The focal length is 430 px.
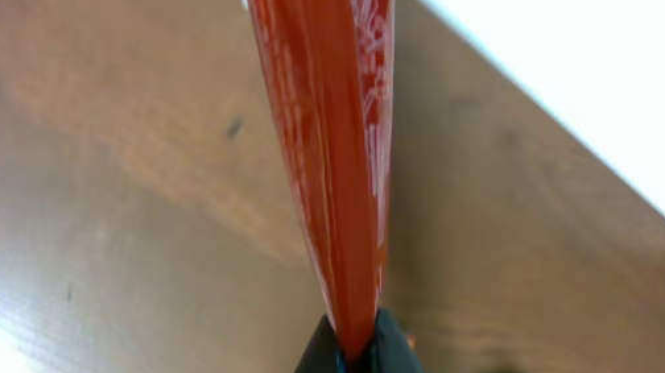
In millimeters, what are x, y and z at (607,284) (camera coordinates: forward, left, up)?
(604, -403, -143)

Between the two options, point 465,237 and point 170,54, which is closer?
point 170,54

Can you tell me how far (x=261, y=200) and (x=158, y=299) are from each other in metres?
0.125

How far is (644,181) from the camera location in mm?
618

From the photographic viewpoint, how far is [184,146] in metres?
0.396

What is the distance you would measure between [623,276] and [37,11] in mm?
782

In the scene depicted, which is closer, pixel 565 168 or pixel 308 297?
pixel 308 297

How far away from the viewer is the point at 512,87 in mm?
570

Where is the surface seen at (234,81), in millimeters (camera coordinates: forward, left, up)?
(421, 95, 103)

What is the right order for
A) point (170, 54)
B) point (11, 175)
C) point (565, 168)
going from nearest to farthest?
point (11, 175), point (170, 54), point (565, 168)

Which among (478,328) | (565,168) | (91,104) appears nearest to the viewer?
(91,104)

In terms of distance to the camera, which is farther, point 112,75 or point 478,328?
point 478,328

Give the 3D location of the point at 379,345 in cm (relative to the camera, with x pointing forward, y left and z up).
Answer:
(7.4, -0.8, -2.8)

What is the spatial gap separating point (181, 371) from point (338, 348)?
352mm

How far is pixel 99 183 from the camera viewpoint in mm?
366

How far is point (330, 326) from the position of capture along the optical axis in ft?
0.269

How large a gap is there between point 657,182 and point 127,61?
705 mm

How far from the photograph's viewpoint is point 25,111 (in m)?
0.351

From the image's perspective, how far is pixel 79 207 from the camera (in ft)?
1.175

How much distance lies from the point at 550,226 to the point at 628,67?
8.59 inches

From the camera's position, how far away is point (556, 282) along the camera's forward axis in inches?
22.15

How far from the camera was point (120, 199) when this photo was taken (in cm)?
37.1

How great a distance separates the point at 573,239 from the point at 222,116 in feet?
1.628
